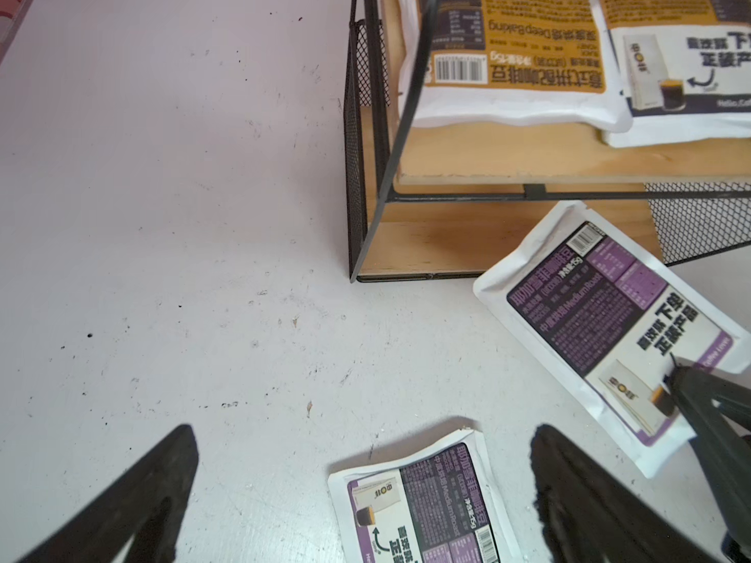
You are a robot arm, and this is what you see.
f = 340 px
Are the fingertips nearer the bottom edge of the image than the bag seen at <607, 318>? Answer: yes
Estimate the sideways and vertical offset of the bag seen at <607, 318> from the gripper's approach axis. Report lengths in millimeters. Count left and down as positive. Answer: (-145, 36)
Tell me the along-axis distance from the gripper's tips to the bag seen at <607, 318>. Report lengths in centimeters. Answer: 10.1
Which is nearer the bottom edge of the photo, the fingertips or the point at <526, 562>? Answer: the point at <526, 562>
